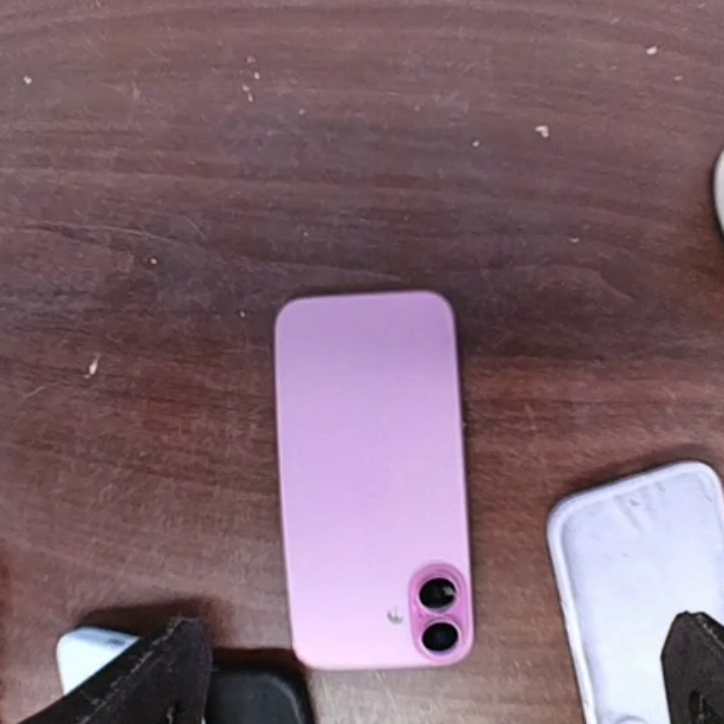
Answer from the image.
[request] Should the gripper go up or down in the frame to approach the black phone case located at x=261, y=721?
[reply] down
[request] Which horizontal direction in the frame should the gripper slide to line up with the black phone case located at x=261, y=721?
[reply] left
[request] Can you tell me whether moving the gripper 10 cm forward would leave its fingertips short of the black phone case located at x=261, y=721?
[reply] no
